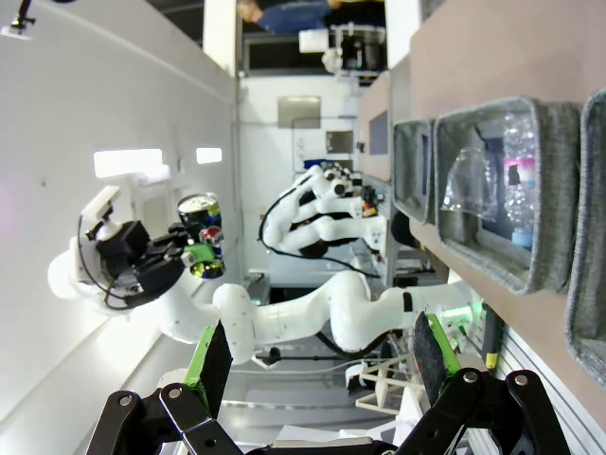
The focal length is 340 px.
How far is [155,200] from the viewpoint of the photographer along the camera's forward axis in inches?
119.21

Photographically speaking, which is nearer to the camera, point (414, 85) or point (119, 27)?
point (414, 85)

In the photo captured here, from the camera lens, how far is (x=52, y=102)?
1549mm

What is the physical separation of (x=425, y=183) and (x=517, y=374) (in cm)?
83.6

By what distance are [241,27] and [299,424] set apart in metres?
6.60

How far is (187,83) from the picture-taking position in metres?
3.75

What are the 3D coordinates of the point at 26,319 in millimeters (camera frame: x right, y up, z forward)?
(-1435, -435, 1358)

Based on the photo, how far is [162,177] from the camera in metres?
3.17

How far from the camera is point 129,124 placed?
2.51 meters

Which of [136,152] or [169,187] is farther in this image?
[169,187]

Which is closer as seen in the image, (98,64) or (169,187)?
(98,64)

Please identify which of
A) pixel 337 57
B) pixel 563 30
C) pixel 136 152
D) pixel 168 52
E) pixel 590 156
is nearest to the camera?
pixel 590 156

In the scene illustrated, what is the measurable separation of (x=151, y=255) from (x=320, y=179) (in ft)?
5.32

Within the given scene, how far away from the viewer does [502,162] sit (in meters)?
0.47

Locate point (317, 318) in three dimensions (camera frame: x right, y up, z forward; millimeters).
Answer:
(42, -215, 887)

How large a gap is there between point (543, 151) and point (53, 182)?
7.157 ft

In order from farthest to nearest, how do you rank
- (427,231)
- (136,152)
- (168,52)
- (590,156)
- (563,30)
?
(168,52), (136,152), (427,231), (563,30), (590,156)

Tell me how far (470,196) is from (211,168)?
456.6 centimetres

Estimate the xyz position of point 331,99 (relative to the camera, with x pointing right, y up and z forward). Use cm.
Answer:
(56.9, 257.5, 616.5)

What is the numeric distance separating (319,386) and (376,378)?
1.93 metres

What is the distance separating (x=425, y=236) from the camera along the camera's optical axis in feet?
2.93

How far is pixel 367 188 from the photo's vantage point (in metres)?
2.53

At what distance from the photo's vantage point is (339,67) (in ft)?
15.93
